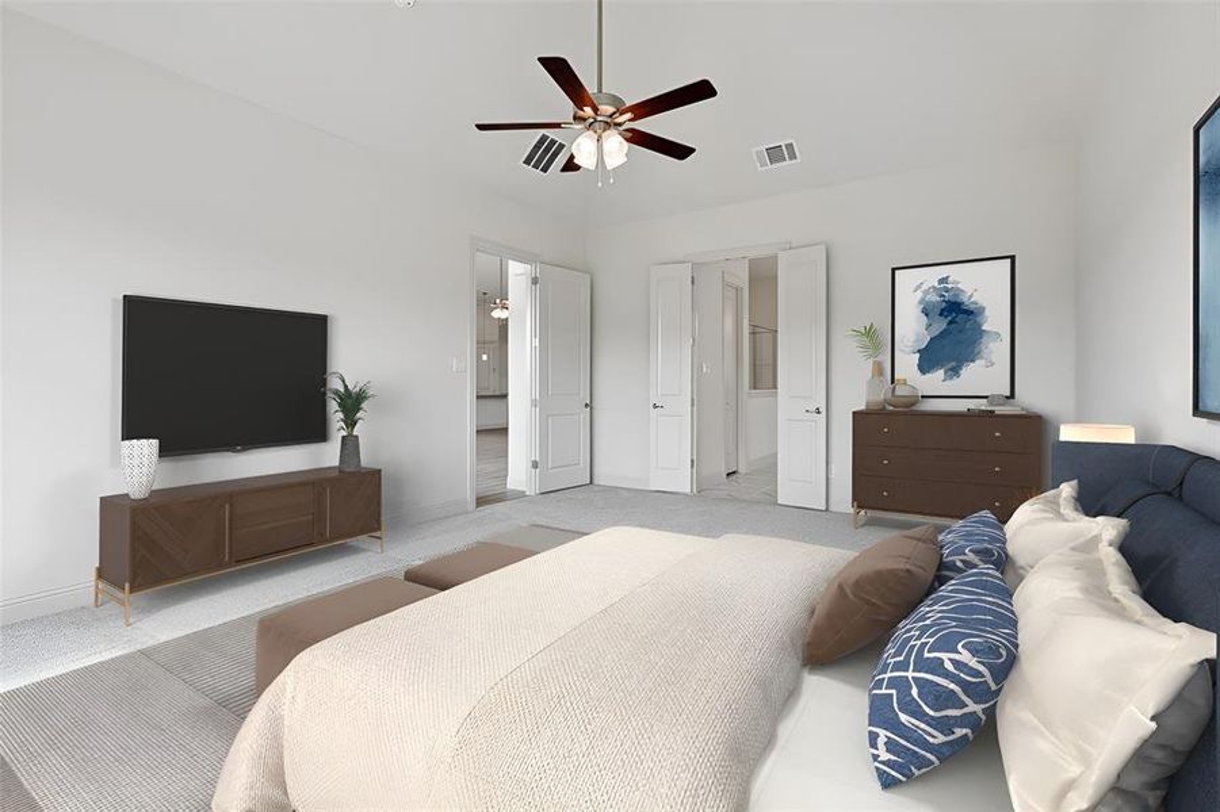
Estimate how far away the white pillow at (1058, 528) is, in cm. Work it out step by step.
Endpoints: (1005, 572), (1128, 523)
True size ~ 33.9 cm
Size in pixels = sqrt((1128 - 1005)**2 + (572 - 523)**2) = 132 px
Focal length ~ 590 px
Depth = focal length * true size / size in pixels = 590 * 33.9 / 132 = 151.5 cm
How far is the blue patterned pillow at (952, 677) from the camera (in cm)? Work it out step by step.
Endpoints: (988, 566), (887, 788)
True size ~ 40.8 cm
Size in pixels = sqrt((988 - 887)**2 + (788 - 566)**2) = 244 px
Depth = focal length * true size / size in pixels = 590 * 40.8 / 244 = 98.7 cm
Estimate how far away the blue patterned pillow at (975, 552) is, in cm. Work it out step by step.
Endpoints: (991, 512), (936, 588)
True size ~ 24.8 cm
Size in pixels = sqrt((991 - 936)**2 + (588 - 512)**2) = 94 px
Depth = focal length * true size / size in pixels = 590 * 24.8 / 94 = 155.7 cm
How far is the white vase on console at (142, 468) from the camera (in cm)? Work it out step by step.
Endpoints: (140, 439), (140, 499)
True size ~ 31.6 cm
Size in pixels = 499 - 439 = 60 px
Depth = focal length * true size / size in pixels = 590 * 31.6 / 60 = 310.7 cm
